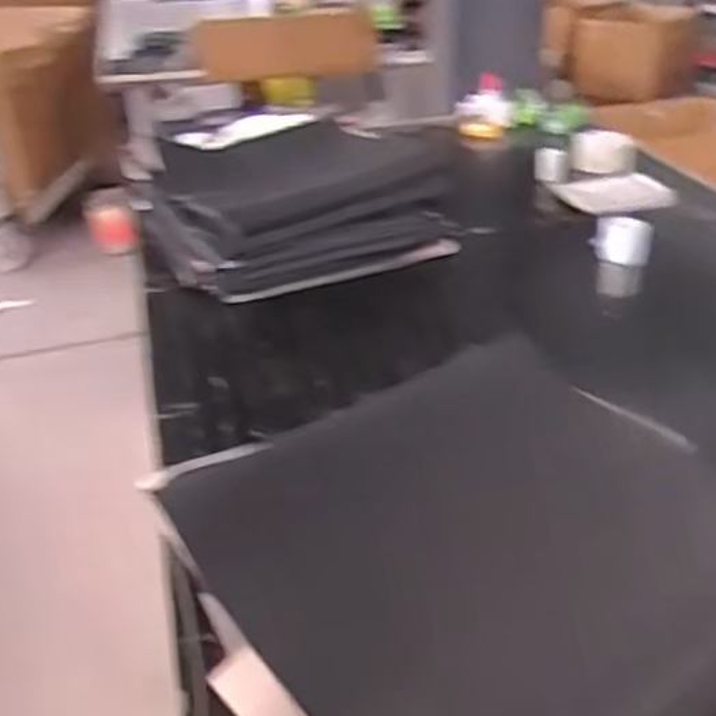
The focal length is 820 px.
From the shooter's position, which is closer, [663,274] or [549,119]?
[663,274]

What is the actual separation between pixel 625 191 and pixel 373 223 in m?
0.671

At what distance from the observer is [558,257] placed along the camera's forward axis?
1465 mm

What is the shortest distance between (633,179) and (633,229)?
0.408m

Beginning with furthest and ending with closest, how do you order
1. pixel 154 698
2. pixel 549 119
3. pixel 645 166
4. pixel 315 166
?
pixel 549 119 > pixel 645 166 > pixel 154 698 > pixel 315 166

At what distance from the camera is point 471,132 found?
2154mm

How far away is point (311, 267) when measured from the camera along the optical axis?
1.433m

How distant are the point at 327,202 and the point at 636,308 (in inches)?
22.15

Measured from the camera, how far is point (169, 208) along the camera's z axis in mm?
1486

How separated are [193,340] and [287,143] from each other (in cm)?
58.7

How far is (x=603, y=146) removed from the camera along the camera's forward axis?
180.7 centimetres

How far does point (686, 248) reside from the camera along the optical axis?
1.438 m

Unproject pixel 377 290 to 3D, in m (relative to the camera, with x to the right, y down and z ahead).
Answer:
(0.035, -0.117, 1.433)

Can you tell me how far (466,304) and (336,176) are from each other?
31.2 centimetres

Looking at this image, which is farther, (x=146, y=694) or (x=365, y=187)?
(x=146, y=694)

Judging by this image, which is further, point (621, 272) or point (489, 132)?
point (489, 132)

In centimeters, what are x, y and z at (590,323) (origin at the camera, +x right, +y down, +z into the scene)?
(40.6, -6.2, 141.8)

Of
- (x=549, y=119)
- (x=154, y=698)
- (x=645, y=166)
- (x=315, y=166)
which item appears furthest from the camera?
(x=549, y=119)

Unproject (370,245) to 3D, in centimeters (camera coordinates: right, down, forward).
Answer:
(2.4, -19.9, 146.3)

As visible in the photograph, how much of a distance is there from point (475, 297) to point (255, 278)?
38.2 centimetres

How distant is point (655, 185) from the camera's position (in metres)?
1.776

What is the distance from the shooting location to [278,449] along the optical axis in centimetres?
78.6

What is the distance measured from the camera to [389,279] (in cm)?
146.4
